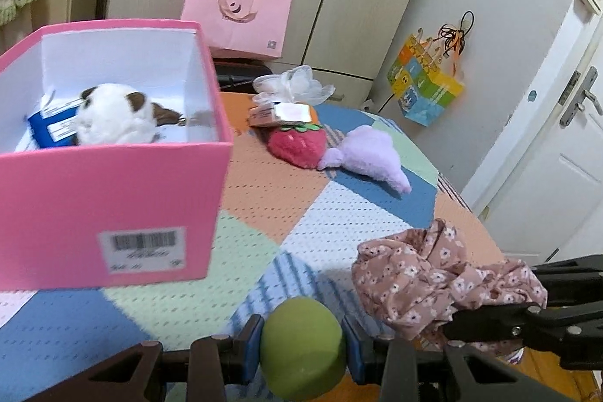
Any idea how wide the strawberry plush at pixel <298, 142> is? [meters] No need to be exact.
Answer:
0.07
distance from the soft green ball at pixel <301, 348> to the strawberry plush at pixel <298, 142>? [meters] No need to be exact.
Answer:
0.26
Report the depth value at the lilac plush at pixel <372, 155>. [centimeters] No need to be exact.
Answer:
35
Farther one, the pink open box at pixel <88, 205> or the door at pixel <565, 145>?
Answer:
door
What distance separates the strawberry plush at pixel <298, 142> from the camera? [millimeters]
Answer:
329
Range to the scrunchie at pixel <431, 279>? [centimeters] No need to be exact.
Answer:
15
